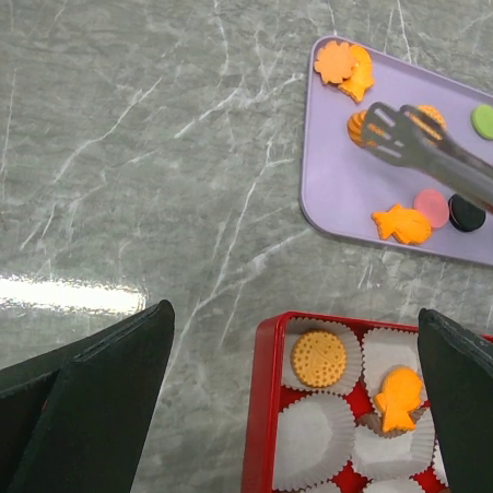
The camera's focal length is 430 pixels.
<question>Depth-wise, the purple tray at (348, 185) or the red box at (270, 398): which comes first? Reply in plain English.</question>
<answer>Between the red box at (270, 398) and the purple tray at (348, 185), the nearer to the camera turns out to be the red box.</answer>
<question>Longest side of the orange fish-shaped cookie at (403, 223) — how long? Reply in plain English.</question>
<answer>Based on the photo, the length of the orange fish-shaped cookie at (403, 223) is estimated at 2.2 inches.</answer>
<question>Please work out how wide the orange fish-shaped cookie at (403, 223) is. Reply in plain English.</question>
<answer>A gripper closing on the orange fish-shaped cookie at (403, 223) needs an opening of about 1.5 inches.</answer>
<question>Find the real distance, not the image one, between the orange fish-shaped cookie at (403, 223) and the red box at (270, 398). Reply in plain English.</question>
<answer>The Euclidean distance from the orange fish-shaped cookie at (403, 223) to the red box at (270, 398) measures 8.7 inches.</answer>
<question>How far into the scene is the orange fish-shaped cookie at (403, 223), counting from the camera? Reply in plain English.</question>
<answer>The range from the camera to the orange fish-shaped cookie at (403, 223) is 16.8 inches.</answer>
